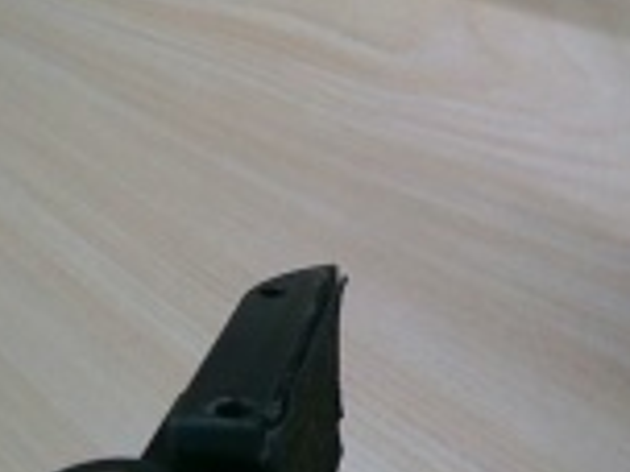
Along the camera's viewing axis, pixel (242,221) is 23.6 centimeters out.
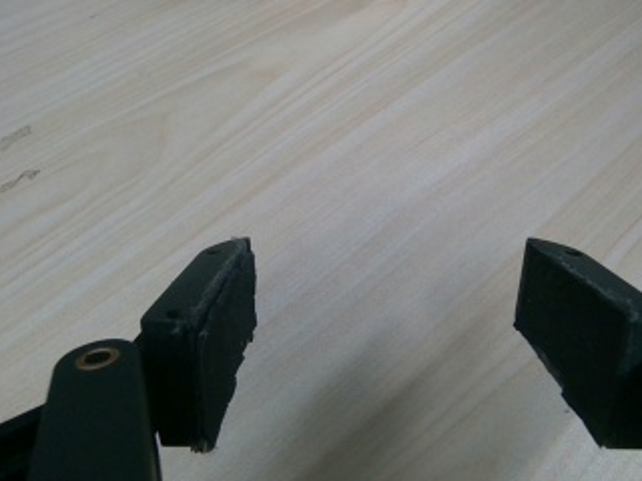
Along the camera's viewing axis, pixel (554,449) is 12.2 centimeters out.
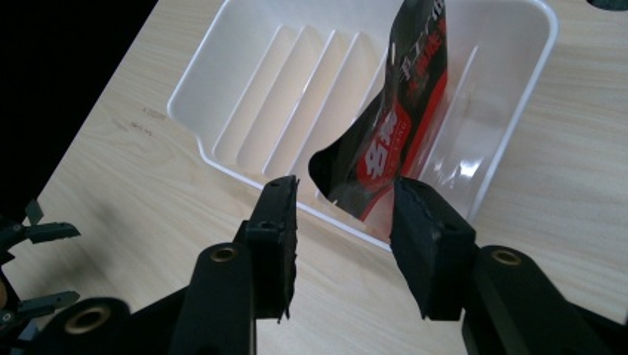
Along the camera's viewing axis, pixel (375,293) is 23.4 centimeters out.
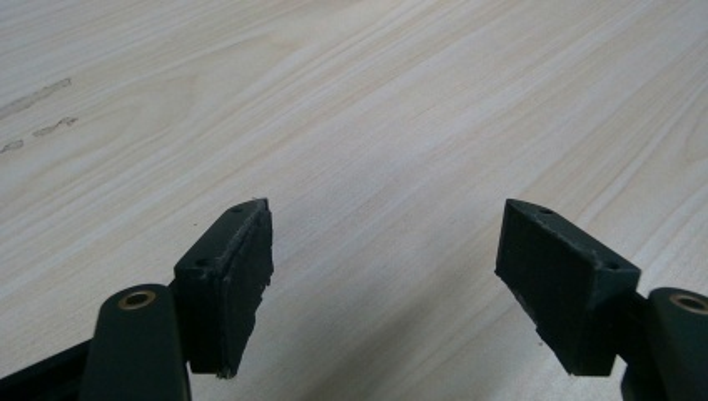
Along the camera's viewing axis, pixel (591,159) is 16.3 centimeters out.
